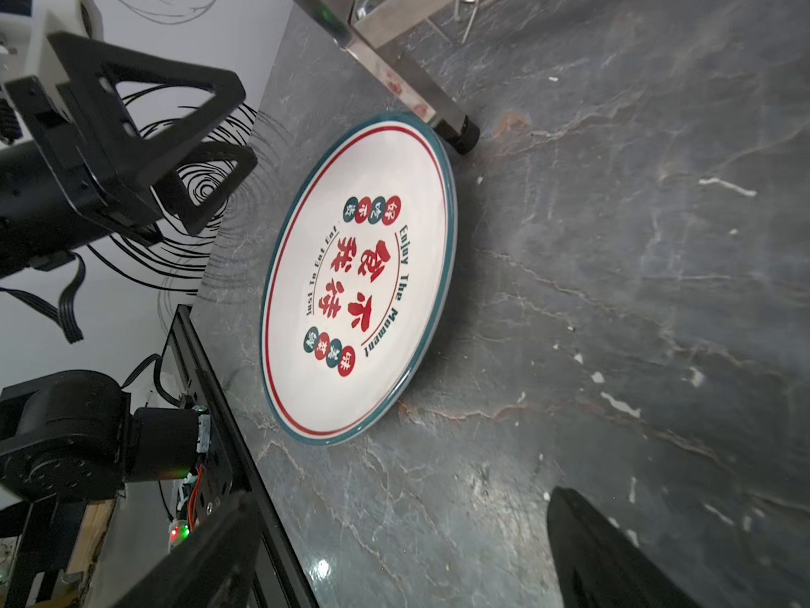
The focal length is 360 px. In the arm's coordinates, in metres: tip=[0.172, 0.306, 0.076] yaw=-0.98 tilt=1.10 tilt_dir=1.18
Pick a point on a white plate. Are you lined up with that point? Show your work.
White plate: pixel (365, 249)
Where the gripper would land, going straight down: (525, 487)
Offset right in the image: about -0.094 m
Offset up in the image: about 0.131 m
Image right, in the arm's axes = (cos(yaw), sin(yaw)) = (cos(-0.98), sin(-0.98)) = (0.557, -0.830)
Image up, in the arm's axes = (-sin(yaw), cos(yaw)) = (0.830, 0.557)
Move = offset right * image right + offset up * image up = -0.094 * (0.557, -0.830) + 0.131 * (0.830, 0.557) = (0.056, 0.151) m
Goal = tip + move = (0.172, 0.306) + (0.056, 0.151) = (0.228, 0.457) m
Distance to move = sqrt(0.056^2 + 0.151^2) = 0.161 m
Lined up (within 0.02 m)? 0.161 >= 0.02, so no
